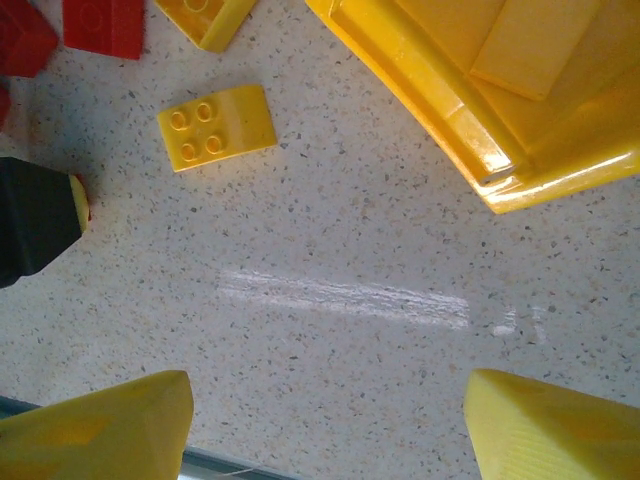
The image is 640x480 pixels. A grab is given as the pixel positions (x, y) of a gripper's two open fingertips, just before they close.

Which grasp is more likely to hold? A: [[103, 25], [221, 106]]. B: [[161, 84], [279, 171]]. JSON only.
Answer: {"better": "B", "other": "finger_hits_object"}

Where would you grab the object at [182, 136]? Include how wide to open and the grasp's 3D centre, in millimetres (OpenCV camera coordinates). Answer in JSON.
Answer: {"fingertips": [[204, 77], [234, 178]], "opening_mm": 54, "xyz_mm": [-55, -62, 210]}

